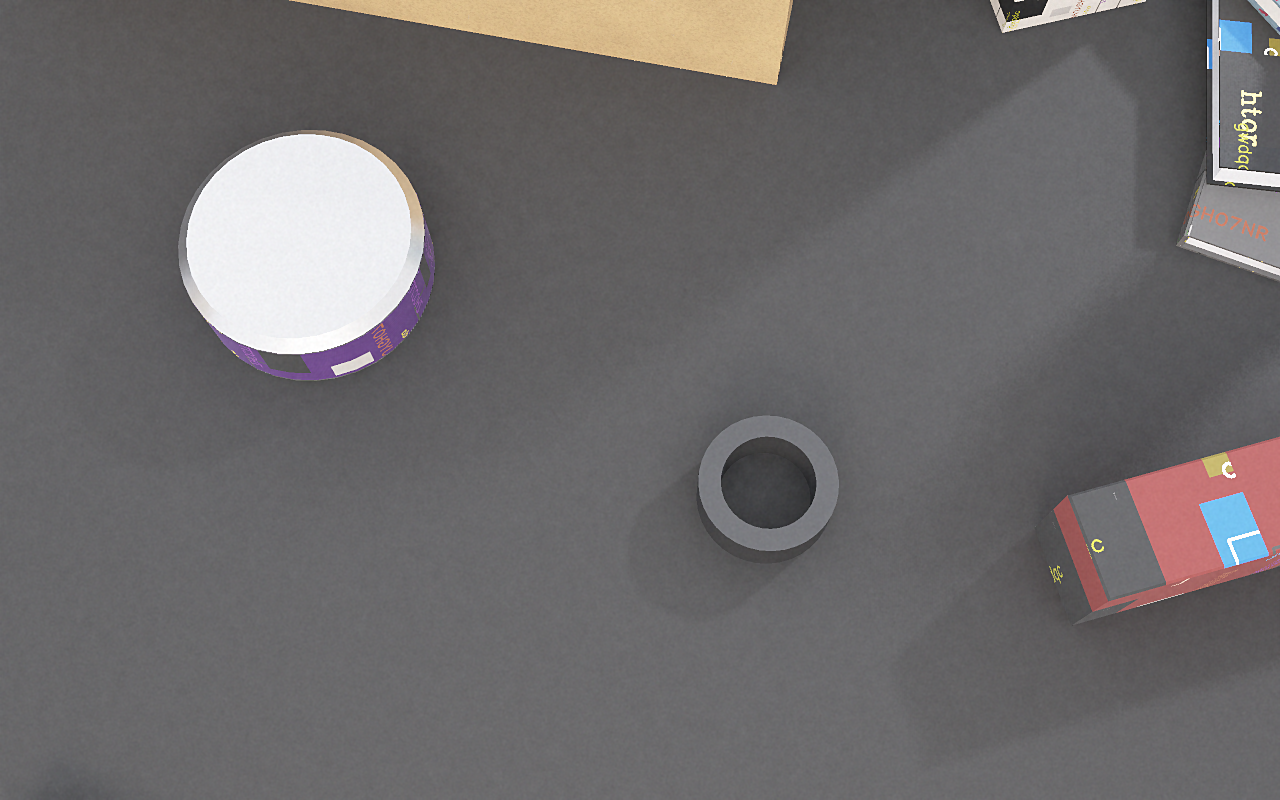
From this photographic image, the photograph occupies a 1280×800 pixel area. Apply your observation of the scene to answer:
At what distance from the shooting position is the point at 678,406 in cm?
52.3

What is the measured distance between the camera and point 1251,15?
1.791 feet

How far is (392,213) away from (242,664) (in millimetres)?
161

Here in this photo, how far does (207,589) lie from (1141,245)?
355 millimetres

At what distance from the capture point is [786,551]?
490mm

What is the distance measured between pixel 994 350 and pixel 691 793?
18.9cm

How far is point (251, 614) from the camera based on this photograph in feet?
1.638

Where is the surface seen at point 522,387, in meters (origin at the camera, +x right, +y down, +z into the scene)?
(-0.042, -0.004, 0.525)

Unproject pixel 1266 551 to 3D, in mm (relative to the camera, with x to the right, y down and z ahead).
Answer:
(195, 47, 460)

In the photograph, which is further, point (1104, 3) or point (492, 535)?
point (1104, 3)

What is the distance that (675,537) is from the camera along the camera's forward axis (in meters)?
0.507

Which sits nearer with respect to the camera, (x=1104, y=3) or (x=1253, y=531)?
(x=1253, y=531)

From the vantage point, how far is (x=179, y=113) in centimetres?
56.1

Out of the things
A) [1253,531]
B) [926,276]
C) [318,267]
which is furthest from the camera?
[926,276]

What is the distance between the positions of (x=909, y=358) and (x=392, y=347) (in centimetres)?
18.4

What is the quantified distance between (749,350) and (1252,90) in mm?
206

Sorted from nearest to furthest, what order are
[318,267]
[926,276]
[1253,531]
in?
1. [1253,531]
2. [318,267]
3. [926,276]

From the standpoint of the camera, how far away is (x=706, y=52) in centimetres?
55.3

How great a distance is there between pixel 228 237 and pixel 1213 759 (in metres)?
0.372

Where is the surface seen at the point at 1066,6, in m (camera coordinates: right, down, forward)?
(0.163, -0.150, 0.563)

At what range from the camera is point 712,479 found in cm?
49.4

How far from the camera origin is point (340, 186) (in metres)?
0.512
